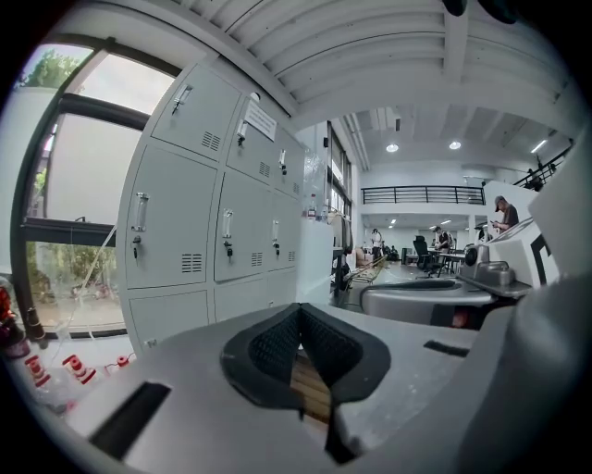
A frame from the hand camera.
### The point at (387, 133) — depth, in cm? Answer in a sentence.
Along the camera's viewing axis, the point at (387, 133) is 389.9 centimeters out.

### How far away from the viewer does the point at (211, 239) sit, in cm? Answer in a sentence.
The point at (211, 239) has a depth from the camera of 46.2 centimeters.

### Tell me whether the point at (200, 278) is closer to the camera than the point at (182, 195). Reply YES or NO.
NO

### Work out whether the point at (276, 164) or the point at (242, 183) is the more distant one. Answer in a sentence.
Of the point at (276, 164) and the point at (242, 183), the more distant from the viewpoint is the point at (276, 164).

### How far back from the lens is the point at (279, 186), in cm? Answer in a sentence.
Relative to the camera, the point at (279, 186) sits at a depth of 77.0 centimeters.

### Measure the point at (200, 278) to the point at (242, 183), straight line. I need it in cm. Answer in a sentence.
distance from the point at (200, 278) to the point at (242, 183) is roughly 41.5 centimeters

